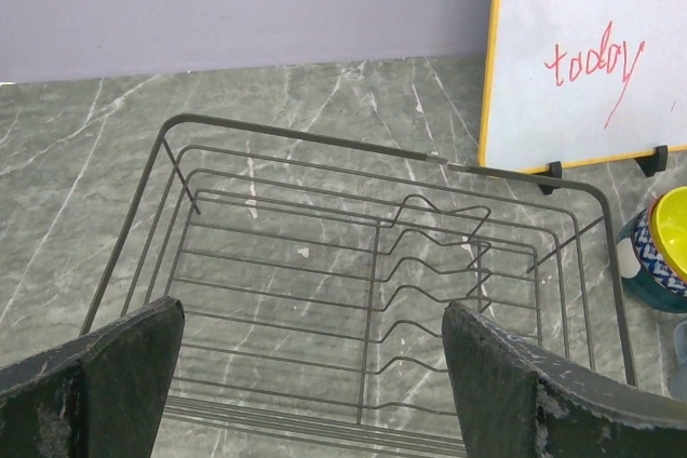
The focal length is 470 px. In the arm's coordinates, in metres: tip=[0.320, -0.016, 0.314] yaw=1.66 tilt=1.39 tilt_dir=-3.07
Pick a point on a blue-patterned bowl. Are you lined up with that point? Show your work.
Blue-patterned bowl: at (649, 255)
Going straight down, the gripper lands at: (292, 434)
Gap right in the picture ≈ 0.330 m
Gap up in the picture ≈ 0.155 m
Picture right, in the arm's axes = (cos(yaw), sin(yaw)) = (cos(1.66), sin(1.66)) = (-0.089, 0.996)
Picture up, in the arm's axes = (-sin(yaw), cos(yaw)) = (-0.996, -0.089)
Move = gap right × picture right + gap up × picture up = 0.330 × (-0.089, 0.996) + 0.155 × (-0.996, -0.089) = (-0.184, 0.315) m
New position = tip + move = (0.320, -0.016) + (-0.184, 0.315) = (0.136, 0.299) m
Distance to move = √((-0.184)² + 0.315²) = 0.365 m
Lined up (within 0.02 m)? 0.365 ≥ 0.02, so no
